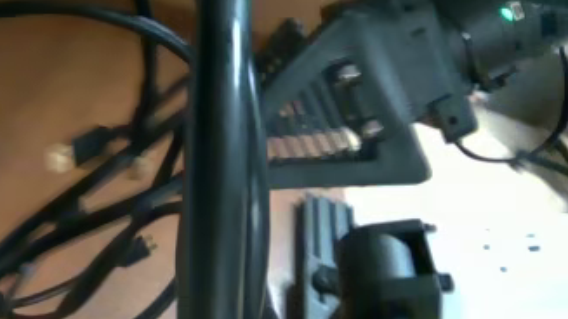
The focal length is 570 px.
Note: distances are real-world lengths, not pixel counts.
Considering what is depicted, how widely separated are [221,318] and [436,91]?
0.551ft

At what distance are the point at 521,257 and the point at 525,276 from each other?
0.012m

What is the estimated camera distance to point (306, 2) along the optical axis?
0.893m

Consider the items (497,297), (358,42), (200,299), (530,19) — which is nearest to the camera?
(200,299)

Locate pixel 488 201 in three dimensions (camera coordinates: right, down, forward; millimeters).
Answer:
(820, 169, 2352)

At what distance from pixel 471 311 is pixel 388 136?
235mm

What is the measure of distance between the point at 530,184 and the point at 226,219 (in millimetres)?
2712

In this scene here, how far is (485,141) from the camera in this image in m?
2.675

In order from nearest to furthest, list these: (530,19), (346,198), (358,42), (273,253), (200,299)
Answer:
(200,299), (358,42), (530,19), (273,253), (346,198)

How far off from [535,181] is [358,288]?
2443 mm

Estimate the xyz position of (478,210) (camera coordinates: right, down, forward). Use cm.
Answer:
(75.1, 19.7, 227.0)

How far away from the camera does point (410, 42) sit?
0.670ft

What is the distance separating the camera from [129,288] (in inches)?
19.45

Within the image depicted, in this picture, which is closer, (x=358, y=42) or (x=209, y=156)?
(x=209, y=156)

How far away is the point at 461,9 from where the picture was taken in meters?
0.228

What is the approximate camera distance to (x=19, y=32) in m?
0.692

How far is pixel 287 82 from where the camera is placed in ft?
0.657

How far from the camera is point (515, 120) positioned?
2.871 meters

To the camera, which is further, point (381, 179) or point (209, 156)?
point (381, 179)

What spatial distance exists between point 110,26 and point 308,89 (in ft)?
2.110

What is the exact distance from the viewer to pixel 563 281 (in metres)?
0.386

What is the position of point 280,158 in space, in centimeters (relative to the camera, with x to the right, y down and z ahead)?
(-0.2, 0.0, 20.9)

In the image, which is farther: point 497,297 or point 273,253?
point 273,253
